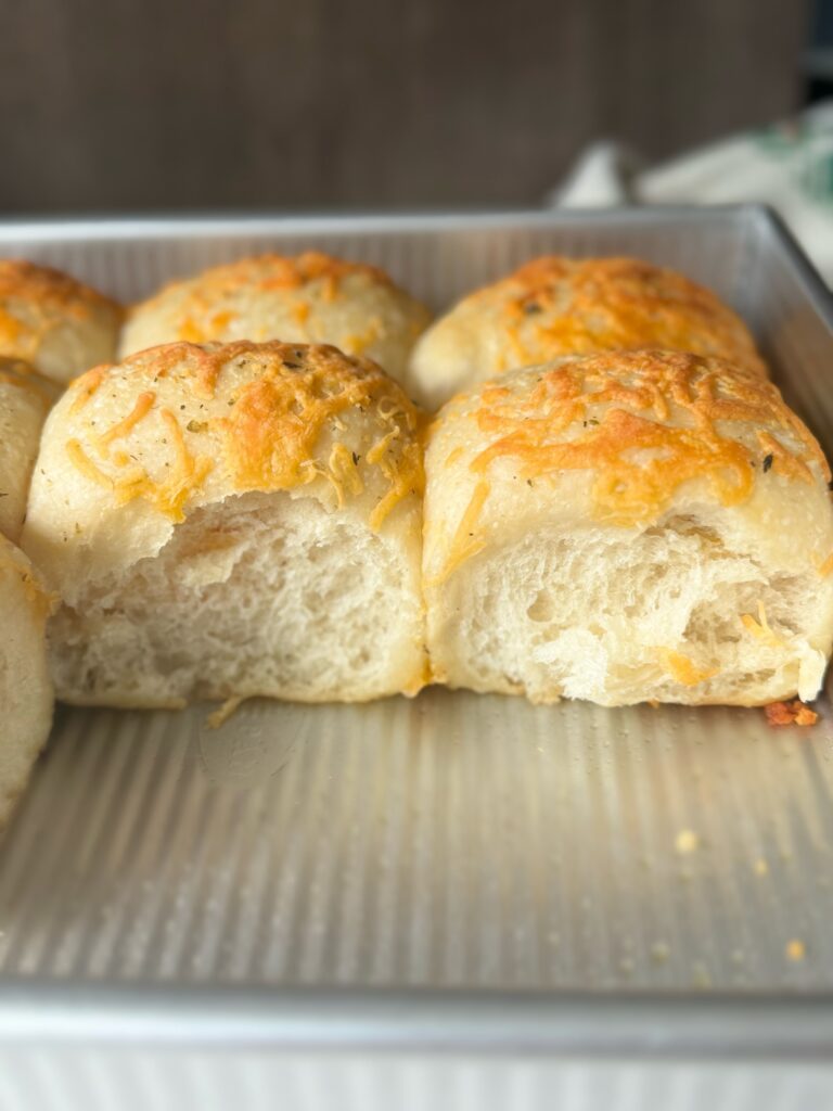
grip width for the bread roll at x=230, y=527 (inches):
3
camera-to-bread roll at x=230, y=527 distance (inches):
12
